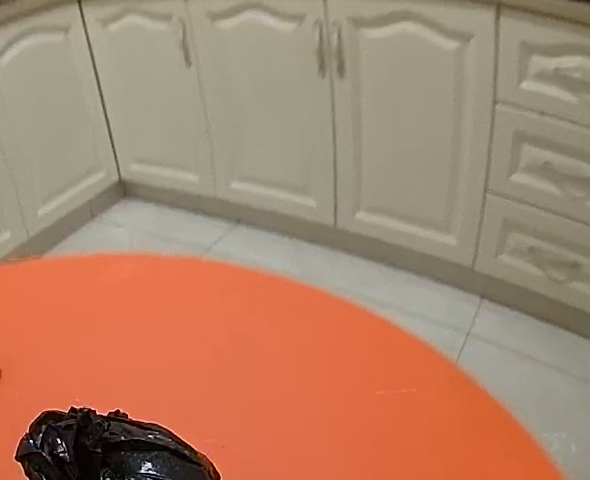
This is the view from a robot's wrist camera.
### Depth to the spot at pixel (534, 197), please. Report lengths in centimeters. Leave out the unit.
127.7

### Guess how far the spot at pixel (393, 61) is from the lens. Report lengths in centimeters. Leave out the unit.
129.4

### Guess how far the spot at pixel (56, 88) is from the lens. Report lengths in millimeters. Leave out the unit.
1587

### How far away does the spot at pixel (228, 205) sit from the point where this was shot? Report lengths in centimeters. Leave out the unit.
175.7

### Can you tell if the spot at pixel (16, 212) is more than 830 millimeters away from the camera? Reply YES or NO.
YES

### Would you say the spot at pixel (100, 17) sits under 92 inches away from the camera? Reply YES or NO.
YES

